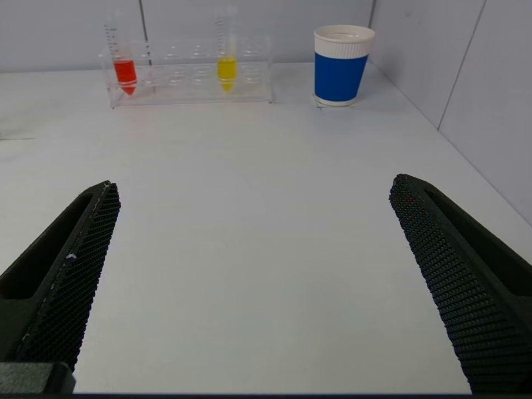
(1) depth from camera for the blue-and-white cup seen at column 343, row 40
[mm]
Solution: 443 millimetres.
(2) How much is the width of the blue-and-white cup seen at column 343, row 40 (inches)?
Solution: 2.5 inches.
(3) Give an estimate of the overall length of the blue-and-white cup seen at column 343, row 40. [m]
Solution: 0.108 metres.
